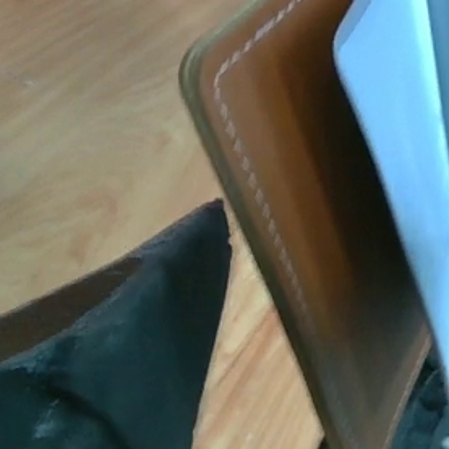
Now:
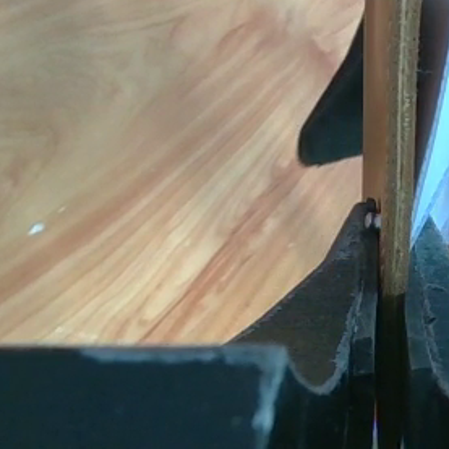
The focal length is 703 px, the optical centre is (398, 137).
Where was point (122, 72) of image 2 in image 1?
[169, 120]
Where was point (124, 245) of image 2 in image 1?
hidden
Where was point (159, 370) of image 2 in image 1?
on the gripper
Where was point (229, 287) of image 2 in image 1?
hidden
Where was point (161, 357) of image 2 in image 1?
on the gripper
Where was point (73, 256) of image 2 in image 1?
hidden
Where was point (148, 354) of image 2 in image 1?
on the gripper
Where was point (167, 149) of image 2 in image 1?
hidden
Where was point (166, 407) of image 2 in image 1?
on the gripper
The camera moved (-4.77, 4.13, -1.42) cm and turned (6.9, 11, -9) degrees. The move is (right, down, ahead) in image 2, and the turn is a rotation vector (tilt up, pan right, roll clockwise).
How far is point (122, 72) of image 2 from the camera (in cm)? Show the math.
In image 1: (169, 120)
Lens distortion: small
Corrected for the turn = (169, 120) rotated by (-6.9, -11, 9) degrees = (7, 157)
Parallax in x = 7 - 122 = -115 px
Pixels from centre = 7 - 398 = -391 px
Depth = (focal length * move right - pixels from centre * move ahead) / parallax = (703 * (-4.77) - (-391) * (-1.42)) / (-115) = (-3353.31 - 555.22) / (-115) = -3908.53 / (-115) = 34.0 cm
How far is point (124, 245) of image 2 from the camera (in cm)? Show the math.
In image 1: hidden, so can't triangulate
Estimated depth ≈ 31.4 cm
